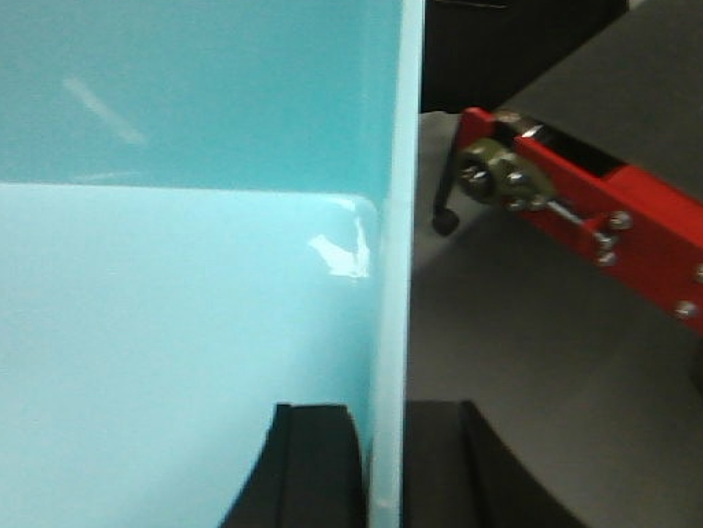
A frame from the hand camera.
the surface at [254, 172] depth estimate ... 10 inches
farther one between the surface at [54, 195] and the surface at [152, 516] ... The surface at [54, 195]
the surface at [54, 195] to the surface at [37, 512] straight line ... 4 inches
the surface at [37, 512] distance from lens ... 8 inches
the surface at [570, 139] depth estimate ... 25 inches
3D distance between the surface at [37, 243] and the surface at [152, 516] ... 4 inches
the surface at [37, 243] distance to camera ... 9 inches
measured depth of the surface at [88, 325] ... 9 inches
